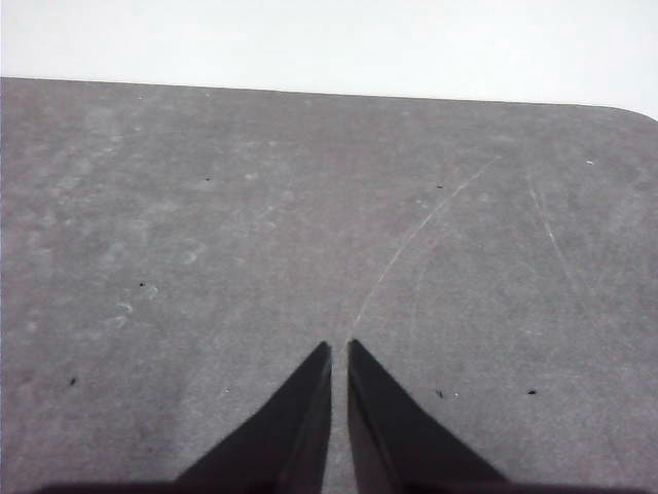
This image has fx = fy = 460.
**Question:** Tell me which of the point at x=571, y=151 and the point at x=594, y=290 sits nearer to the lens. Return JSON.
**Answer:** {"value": "point at x=594, y=290"}

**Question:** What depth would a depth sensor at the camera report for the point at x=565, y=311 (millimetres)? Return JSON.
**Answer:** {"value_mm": 324}

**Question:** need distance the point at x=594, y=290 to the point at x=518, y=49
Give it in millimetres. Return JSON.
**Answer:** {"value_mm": 452}

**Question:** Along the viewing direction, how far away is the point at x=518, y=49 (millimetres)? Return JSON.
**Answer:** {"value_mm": 665}

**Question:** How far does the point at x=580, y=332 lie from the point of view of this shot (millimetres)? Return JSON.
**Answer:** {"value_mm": 307}

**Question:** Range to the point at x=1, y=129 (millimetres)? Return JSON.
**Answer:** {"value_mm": 504}

